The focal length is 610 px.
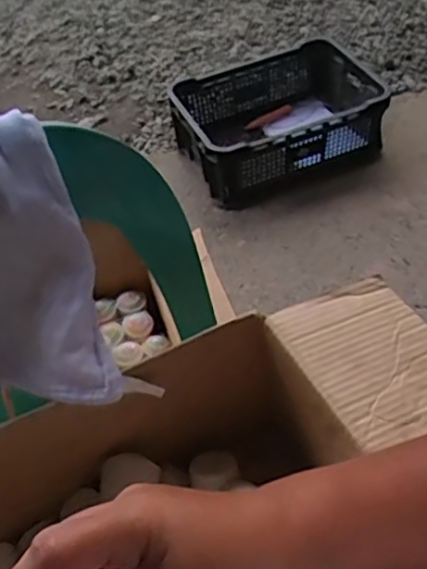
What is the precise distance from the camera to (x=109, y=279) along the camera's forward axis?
3.993 ft

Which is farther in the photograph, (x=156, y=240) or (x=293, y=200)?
(x=293, y=200)

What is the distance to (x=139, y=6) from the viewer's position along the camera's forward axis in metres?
2.405

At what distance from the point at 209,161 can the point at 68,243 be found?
1038 mm

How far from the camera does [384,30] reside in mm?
2157

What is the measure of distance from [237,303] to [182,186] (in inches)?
14.73

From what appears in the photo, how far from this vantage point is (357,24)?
217.2cm

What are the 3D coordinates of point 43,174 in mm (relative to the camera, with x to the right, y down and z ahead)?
(-139, -90, 512)

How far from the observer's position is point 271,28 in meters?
2.233

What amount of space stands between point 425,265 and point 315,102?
2.444ft

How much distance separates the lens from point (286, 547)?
0.270m

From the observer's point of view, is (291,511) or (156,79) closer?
(291,511)

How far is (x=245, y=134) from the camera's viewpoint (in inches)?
75.70

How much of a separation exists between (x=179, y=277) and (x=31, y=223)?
0.510 feet

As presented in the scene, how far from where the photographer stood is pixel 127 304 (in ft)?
4.036

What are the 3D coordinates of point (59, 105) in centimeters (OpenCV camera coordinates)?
(-48.2, -56.5, 196.2)

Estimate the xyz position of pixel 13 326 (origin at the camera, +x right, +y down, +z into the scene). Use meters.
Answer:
(-0.178, 0.037, 0.553)

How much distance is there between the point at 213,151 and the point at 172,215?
0.980 m

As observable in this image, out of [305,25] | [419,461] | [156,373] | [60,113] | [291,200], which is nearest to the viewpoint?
[419,461]

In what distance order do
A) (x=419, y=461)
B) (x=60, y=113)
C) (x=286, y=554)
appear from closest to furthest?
(x=286, y=554), (x=419, y=461), (x=60, y=113)

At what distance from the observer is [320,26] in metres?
2.178

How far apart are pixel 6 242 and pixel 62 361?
11.1 cm

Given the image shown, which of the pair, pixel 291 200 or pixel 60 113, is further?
pixel 60 113
